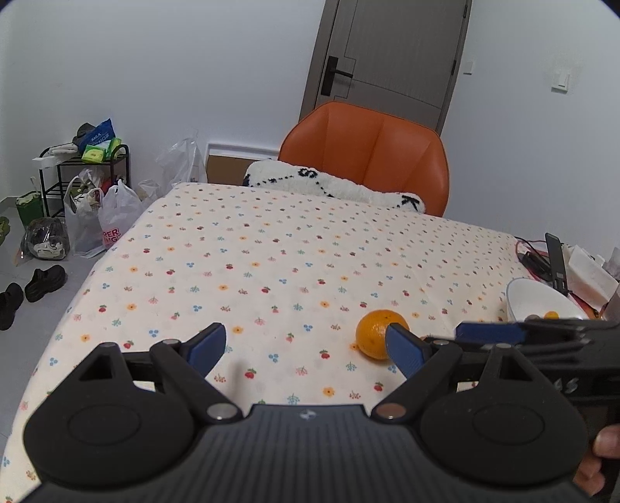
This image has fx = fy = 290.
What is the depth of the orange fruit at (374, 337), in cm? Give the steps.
True span ≈ 3.7 cm
Endpoints: (364, 353), (393, 311)
Apparent span = sqrt((393 - 364)^2 + (353 - 311)^2) = 51 px
Distance from the camera = focal length * true span / apparent span = 290 * 3.7 / 51 = 21.0 cm
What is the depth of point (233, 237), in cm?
31.2
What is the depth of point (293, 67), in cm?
132.3
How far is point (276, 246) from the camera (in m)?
0.32
